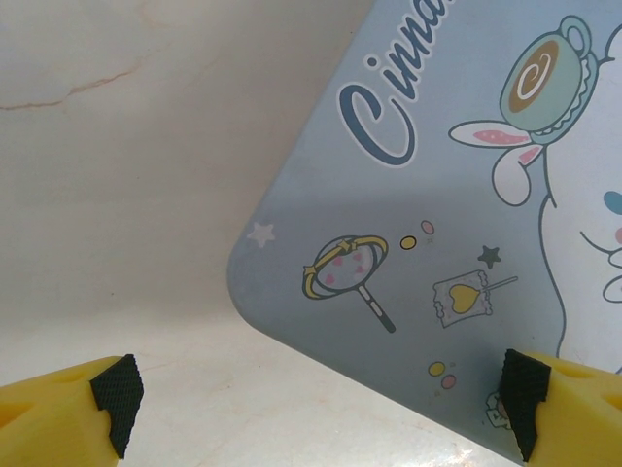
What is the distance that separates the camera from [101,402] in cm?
8.0

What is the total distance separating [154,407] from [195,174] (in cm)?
9.5

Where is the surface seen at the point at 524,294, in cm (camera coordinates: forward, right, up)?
(9.3, 5.2, -1.5)

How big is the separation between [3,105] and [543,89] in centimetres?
19.5

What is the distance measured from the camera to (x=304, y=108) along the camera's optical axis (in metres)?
0.170

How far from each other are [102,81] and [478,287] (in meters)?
0.165

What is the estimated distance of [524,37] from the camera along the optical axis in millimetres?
100

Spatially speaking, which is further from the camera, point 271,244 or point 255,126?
point 255,126

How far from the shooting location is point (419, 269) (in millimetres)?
90

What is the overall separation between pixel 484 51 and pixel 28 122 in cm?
17.0

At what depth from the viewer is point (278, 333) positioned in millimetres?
85

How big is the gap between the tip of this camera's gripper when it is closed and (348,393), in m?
0.075

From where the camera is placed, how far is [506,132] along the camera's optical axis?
0.317 ft

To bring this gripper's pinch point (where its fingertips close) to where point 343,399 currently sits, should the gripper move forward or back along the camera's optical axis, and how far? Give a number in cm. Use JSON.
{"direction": "forward", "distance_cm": 6.6}

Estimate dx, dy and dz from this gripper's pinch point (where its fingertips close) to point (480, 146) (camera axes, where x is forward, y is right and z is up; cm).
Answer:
(0.2, 4.1, 5.6)

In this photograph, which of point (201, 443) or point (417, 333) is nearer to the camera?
point (417, 333)

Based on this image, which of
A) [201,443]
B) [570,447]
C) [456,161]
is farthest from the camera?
[201,443]

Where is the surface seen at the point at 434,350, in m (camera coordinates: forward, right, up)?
(0.089, 0.029, -0.028)

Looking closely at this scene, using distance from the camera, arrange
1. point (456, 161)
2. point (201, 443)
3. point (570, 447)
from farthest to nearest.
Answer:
point (201, 443) > point (456, 161) > point (570, 447)

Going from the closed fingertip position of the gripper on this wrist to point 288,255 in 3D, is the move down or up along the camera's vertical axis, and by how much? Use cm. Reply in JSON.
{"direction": "up", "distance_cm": 2.9}

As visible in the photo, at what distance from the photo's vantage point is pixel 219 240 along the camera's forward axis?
0.523ft

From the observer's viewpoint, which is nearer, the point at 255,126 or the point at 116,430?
the point at 116,430

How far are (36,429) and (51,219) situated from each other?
114mm

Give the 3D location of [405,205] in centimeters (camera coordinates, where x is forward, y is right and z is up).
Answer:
(9.1, 2.2, 0.6)

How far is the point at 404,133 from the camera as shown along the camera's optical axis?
0.093 meters

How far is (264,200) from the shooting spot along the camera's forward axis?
87 millimetres

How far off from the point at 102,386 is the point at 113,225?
9.0cm
